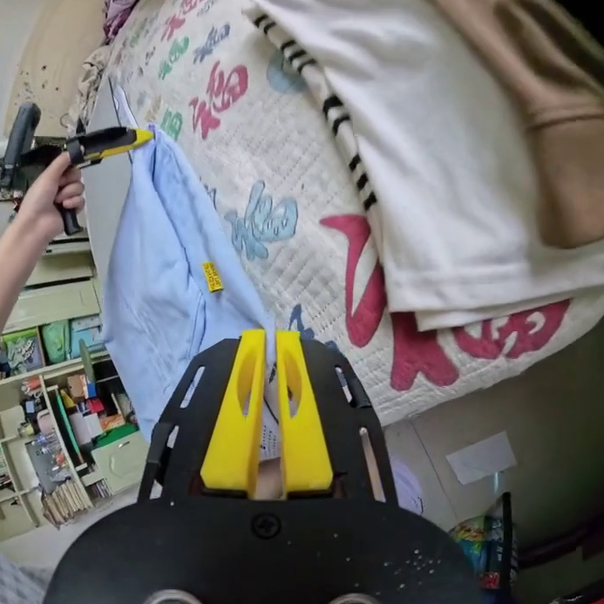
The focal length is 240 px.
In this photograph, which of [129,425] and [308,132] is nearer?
[308,132]

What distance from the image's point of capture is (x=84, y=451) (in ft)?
4.921

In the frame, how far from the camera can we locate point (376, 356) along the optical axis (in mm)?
206

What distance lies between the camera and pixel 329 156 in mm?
216

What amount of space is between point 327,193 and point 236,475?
229 millimetres

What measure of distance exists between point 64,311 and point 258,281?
2965 mm

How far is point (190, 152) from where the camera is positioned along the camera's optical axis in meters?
0.324

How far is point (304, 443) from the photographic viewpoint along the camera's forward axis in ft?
0.209

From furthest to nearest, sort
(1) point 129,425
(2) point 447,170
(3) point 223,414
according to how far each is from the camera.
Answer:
(1) point 129,425 > (2) point 447,170 > (3) point 223,414

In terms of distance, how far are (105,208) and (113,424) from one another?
249.0cm

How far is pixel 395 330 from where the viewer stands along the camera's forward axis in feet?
0.640

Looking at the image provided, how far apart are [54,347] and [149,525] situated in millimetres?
3007

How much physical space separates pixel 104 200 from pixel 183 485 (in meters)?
0.881

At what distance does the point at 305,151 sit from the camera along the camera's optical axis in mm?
227

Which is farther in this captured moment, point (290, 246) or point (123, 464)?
point (123, 464)

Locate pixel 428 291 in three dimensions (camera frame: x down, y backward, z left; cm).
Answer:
(-0.9, -14.7, -8.0)

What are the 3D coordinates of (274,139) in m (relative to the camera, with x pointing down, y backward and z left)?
(-0.183, -0.243, 0.025)

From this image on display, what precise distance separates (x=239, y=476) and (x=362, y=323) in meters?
0.175

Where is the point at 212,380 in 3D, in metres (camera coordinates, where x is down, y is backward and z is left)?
(0.028, -0.082, 0.033)

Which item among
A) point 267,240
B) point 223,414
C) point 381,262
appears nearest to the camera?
point 223,414

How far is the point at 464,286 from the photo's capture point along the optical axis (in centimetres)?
13.6

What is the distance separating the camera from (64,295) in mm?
1912
